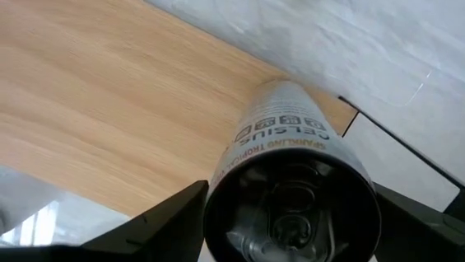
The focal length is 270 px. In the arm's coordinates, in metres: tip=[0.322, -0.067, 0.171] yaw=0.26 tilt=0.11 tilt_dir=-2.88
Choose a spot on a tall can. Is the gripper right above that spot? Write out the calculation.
Tall can: at (293, 215)
Where the gripper would land: (290, 193)
Offset right in the picture: about 0.002 m
Offset up in the picture: about 0.006 m (as if seen from straight overhead; perspective puts the point's pixel below the landing spot)
Picture right, in the arm's axes = (cos(yaw), sin(yaw)) = (cos(0.26), sin(0.26)) = (0.966, 0.257)
Picture up, in the arm's axes = (-sin(yaw), cos(yaw)) = (-0.257, 0.966)
Move = offset right * picture right + offset up * picture up = 0.002 * (0.966, 0.257) + 0.006 * (-0.257, 0.966) = (0.000, 0.006) m
Goal = tip + move = (0.322, -0.067) + (0.000, 0.006) = (0.322, -0.061) m
Length of the move = sqrt(0.000^2 + 0.006^2) = 0.006 m
Lined up (within 0.02 m)? 0.006 < 0.02, so yes
